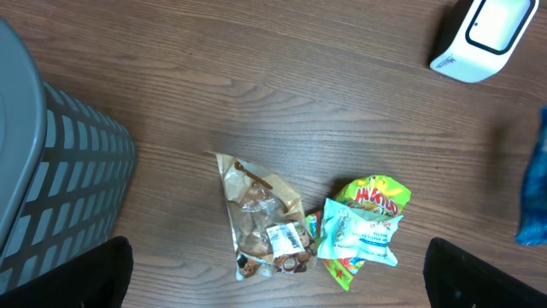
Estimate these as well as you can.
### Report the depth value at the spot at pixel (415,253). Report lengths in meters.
About 0.451 meters.

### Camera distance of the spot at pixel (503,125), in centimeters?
About 47.0 centimeters.

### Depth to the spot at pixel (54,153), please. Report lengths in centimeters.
About 19.4 centimeters.

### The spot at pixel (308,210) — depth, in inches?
About 17.1 inches.

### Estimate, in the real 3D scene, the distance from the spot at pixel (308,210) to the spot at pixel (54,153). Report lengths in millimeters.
About 331 millimeters.

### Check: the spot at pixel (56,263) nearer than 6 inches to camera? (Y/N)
N.

